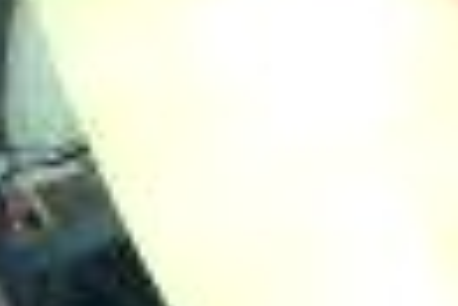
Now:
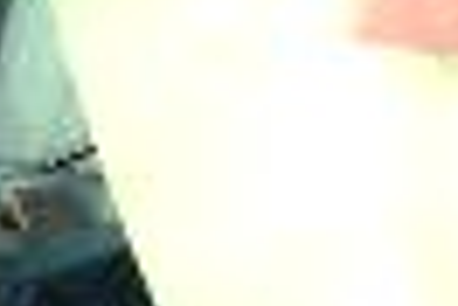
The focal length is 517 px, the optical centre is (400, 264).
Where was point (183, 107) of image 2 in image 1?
[144, 46]
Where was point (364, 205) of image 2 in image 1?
[337, 117]
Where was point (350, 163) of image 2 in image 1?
[316, 69]
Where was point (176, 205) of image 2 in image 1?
[150, 158]
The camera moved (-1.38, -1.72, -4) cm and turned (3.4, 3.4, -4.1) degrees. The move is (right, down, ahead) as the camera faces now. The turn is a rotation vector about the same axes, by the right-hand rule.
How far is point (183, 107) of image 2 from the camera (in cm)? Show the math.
Match in image 1: (144, 46)
Lens distortion: too large to triangulate
Estimated depth ~ 27.4 cm
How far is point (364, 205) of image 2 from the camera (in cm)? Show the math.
Match in image 1: (337, 117)
Lens distortion: small
With the camera's turn undone = (337, 117) rotated by (-3.4, -3.4, 4.1) degrees = (316, 143)
Shift in y = 143 - 205 = -62 px
Pixels from centre = 143 - 264 = -121 px
Depth = (focal length * move down - pixels from centre * move ahead) / shift = (517 * (-1.72) - (-121) * (-4)) / (-62) = (-889.24 - 484) / (-62) = -1373.24 / (-62) = 22.1 cm
